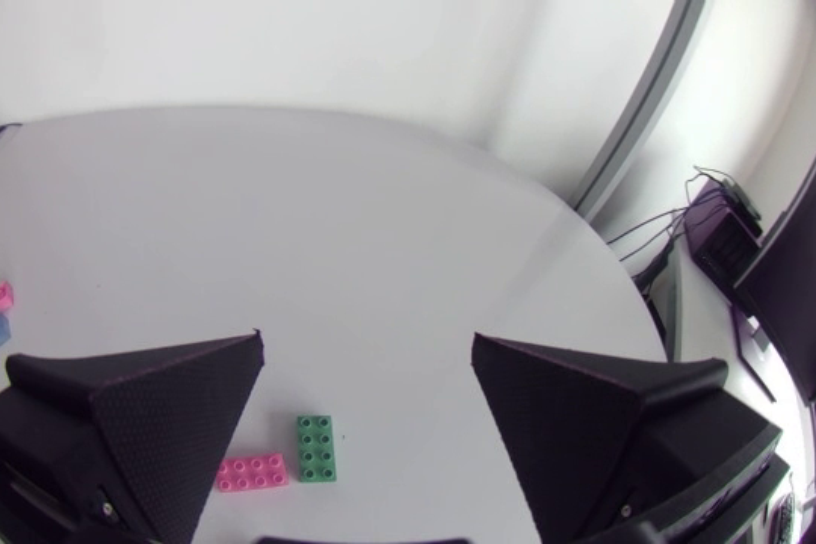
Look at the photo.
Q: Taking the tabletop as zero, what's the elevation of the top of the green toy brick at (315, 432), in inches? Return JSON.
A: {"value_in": 1.0}
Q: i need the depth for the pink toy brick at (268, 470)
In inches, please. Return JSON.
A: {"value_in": 9.5}
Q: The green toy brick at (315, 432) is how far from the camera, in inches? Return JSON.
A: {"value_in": 10.7}
